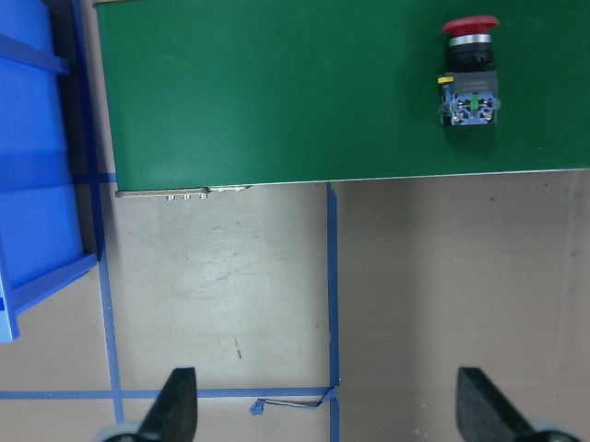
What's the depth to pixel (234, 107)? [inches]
13.7 in

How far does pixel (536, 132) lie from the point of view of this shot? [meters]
0.346 m

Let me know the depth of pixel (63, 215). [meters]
0.405 m

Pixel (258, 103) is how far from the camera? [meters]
0.348 m

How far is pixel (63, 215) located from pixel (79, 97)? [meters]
0.117 m

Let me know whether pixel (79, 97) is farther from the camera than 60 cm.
nope

